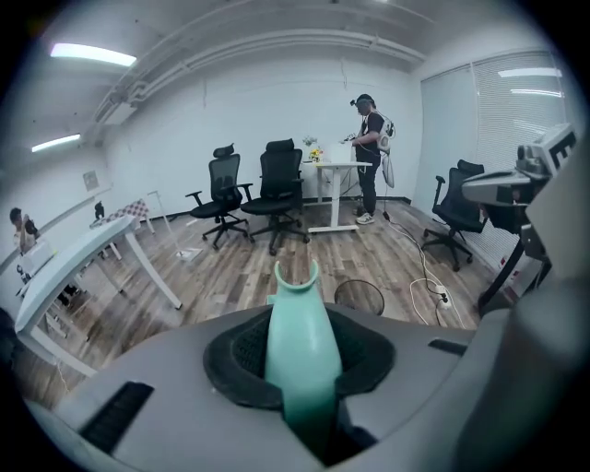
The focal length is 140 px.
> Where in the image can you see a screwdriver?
No screwdriver in view, so I can't say.
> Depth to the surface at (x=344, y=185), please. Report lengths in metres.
about 2.46 metres
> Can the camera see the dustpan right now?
no
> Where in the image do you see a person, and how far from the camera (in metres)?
(x=371, y=156), 1.42 metres
